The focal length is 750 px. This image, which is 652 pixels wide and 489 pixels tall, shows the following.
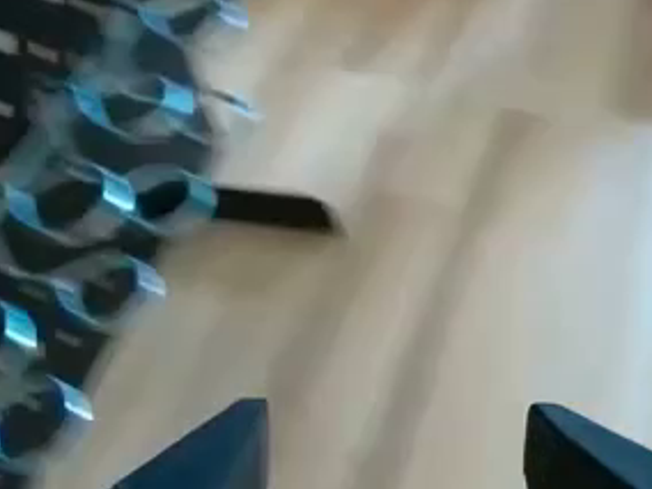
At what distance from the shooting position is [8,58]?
0.674ft

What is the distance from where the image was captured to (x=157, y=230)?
0.24 metres

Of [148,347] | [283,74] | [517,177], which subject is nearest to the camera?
[148,347]

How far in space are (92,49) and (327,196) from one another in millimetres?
144

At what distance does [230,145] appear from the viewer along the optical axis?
38.4cm

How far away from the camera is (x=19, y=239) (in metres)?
0.21

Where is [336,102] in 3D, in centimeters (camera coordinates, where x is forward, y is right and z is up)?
(39.6, 0.5, 7.4)

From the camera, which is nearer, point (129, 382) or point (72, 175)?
point (72, 175)

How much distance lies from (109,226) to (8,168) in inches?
1.45

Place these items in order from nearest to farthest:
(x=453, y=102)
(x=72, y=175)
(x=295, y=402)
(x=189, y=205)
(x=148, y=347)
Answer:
1. (x=72, y=175)
2. (x=189, y=205)
3. (x=295, y=402)
4. (x=148, y=347)
5. (x=453, y=102)

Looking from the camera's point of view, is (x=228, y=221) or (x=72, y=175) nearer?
(x=72, y=175)

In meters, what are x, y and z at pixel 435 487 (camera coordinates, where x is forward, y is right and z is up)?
(0.245, 0.037, -0.082)

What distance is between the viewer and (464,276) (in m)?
0.30

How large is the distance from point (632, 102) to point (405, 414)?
20.0cm

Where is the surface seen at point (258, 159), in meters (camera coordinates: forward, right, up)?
(0.373, -0.034, 0.041)

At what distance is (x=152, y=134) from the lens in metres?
0.25

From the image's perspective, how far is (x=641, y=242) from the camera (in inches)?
12.03

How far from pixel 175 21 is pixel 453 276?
5.68 inches

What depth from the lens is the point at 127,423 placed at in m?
0.28

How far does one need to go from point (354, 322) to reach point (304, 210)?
0.206 feet

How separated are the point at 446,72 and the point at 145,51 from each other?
19.6 centimetres

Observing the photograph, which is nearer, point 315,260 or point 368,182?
point 315,260

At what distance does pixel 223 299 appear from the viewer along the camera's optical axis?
0.31 meters
